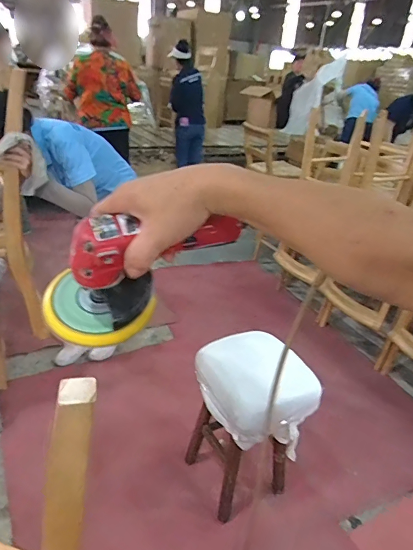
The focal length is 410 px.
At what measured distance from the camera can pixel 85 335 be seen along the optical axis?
41.5cm

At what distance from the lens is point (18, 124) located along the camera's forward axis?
124.8 cm

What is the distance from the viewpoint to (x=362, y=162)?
8.720ft

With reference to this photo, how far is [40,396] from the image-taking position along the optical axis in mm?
1768

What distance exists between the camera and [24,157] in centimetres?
125.1

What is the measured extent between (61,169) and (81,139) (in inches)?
5.05

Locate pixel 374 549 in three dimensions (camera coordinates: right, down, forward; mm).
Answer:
(552, 903, 1334)

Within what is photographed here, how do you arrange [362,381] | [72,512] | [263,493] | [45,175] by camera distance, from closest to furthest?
[72,512] < [45,175] < [263,493] < [362,381]

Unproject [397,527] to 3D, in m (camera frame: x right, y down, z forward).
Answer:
(0.661, 0.875, 1.404)

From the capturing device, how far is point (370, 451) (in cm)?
181.8

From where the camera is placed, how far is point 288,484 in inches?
58.13

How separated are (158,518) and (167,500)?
7.0 cm

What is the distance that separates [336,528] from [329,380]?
2.940 ft

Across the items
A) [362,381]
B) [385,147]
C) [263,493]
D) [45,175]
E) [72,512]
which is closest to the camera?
[72,512]

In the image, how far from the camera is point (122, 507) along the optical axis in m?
1.304

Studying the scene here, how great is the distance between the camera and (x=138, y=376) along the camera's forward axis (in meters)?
1.909

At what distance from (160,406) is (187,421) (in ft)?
0.464

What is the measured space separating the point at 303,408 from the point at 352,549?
21.58 inches

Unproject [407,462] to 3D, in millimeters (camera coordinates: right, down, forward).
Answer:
(871, 811, 1752)

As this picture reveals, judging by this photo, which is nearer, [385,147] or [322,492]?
[322,492]

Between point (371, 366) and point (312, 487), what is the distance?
2.909 feet

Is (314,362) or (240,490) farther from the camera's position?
(314,362)
